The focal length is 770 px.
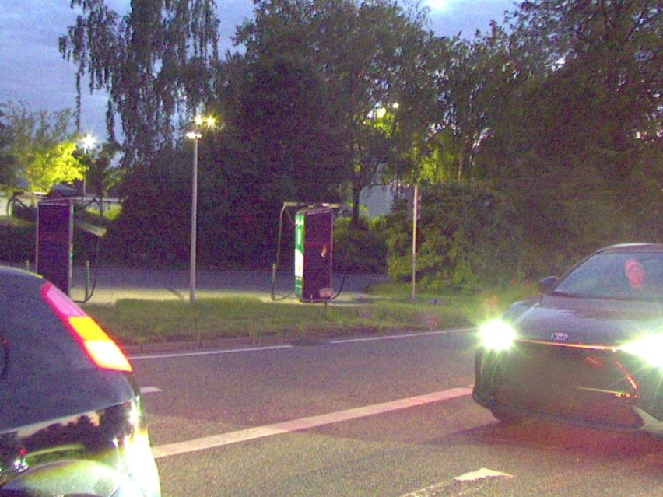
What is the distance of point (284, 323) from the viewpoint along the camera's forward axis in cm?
1371

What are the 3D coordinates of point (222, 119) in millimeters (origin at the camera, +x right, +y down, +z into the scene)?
(-5445, -6148, 37874)

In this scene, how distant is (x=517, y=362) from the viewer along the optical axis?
21.3 ft

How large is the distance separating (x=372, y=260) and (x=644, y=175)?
14.0 metres

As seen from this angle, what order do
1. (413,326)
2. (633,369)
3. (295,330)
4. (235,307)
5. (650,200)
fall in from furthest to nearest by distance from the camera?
(650,200) → (235,307) → (413,326) → (295,330) → (633,369)

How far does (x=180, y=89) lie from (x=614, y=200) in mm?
19821

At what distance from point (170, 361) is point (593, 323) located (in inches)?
220

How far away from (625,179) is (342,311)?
22.5 m

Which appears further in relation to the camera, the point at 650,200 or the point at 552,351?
the point at 650,200

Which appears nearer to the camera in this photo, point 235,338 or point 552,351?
point 552,351

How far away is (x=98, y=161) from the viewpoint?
54.1m

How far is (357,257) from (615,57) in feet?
46.9

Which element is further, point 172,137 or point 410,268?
point 172,137

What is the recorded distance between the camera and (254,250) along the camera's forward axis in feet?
118

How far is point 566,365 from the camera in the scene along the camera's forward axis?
243 inches

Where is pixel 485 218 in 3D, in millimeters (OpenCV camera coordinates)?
(4846, -948, 26068)

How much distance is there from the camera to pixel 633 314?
6.30 m

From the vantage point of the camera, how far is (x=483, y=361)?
6.97 metres

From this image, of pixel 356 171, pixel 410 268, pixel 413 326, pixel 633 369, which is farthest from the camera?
pixel 356 171

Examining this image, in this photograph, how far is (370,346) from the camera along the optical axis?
474 inches

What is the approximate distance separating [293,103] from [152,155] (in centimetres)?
745

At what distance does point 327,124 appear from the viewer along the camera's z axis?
36.8 meters

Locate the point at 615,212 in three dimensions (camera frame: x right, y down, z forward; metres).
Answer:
(9.57, -1.18, 28.35)
